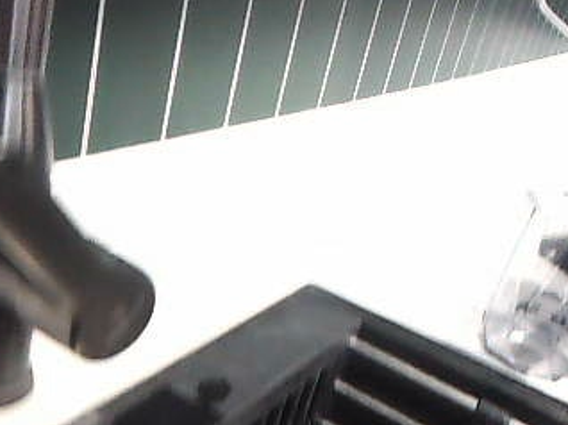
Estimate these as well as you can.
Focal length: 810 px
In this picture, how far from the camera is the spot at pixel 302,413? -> 0.470 metres
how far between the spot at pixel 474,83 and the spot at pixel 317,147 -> 0.482 metres
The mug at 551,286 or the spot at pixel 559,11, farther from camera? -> the spot at pixel 559,11
